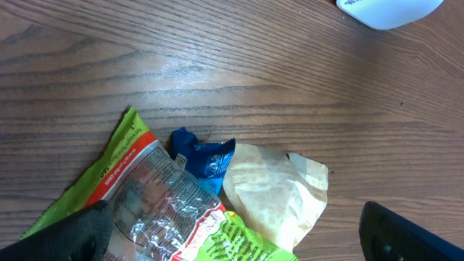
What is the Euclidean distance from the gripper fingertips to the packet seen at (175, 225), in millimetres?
83
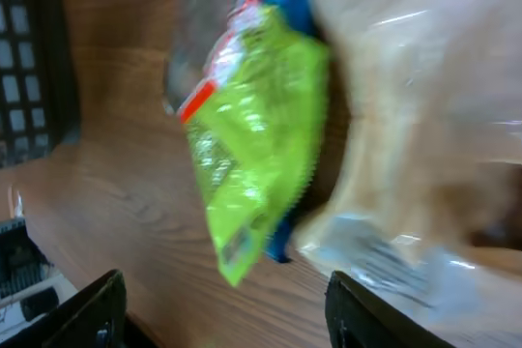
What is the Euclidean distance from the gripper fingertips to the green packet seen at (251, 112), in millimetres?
82
